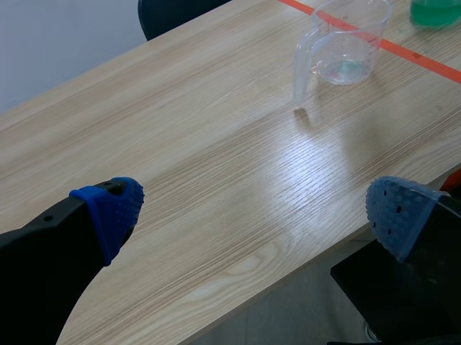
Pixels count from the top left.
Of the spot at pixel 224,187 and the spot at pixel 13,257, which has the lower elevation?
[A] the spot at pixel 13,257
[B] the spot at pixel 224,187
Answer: [B]
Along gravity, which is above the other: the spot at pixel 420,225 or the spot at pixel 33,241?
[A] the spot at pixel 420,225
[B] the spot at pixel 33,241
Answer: [B]
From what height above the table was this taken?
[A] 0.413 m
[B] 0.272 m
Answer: [B]
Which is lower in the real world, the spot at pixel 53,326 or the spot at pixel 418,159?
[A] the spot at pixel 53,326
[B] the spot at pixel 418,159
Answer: [B]
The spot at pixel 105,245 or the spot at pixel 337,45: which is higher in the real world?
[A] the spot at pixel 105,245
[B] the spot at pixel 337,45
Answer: [A]
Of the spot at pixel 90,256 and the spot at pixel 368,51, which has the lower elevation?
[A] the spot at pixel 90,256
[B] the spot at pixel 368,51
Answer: [B]
